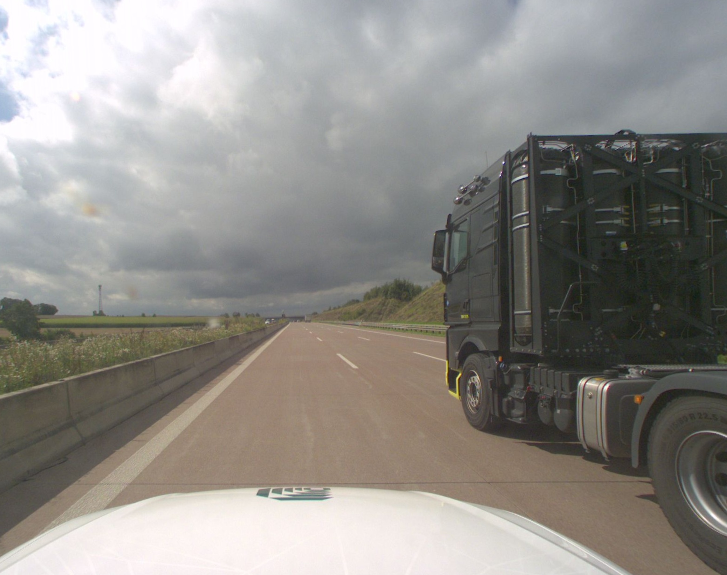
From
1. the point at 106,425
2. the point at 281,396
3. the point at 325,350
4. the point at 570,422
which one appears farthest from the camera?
the point at 325,350

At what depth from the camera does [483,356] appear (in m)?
6.17

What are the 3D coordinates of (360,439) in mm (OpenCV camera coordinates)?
(-70, 1933, 5764)

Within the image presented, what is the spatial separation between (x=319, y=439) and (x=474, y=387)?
2.36 m

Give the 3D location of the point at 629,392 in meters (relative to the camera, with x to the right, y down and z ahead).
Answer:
(2.07, 0.84, 3.98)

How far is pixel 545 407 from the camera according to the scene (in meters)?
4.77

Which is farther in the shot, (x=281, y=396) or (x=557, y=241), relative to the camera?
(x=281, y=396)

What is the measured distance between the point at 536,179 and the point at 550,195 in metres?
0.26

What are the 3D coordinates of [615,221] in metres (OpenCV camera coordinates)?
(2.01, -0.51, 4.15)

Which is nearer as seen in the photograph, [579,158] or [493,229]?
[579,158]

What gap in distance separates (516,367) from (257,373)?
860cm

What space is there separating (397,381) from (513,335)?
19.9 ft

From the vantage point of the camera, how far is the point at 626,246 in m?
4.18

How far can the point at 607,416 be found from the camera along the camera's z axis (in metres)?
4.13

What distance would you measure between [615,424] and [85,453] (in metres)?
5.34

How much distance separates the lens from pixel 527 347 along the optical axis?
514 cm

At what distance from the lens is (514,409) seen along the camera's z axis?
5349 mm

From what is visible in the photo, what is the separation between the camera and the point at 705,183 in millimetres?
4711

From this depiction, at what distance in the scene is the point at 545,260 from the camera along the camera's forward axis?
494cm

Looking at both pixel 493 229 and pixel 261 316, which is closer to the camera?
pixel 493 229

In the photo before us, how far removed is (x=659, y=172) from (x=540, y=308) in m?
1.48

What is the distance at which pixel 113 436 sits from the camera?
5.43m

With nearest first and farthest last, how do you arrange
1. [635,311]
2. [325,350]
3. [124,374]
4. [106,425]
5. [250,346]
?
[635,311] < [106,425] < [124,374] < [325,350] < [250,346]
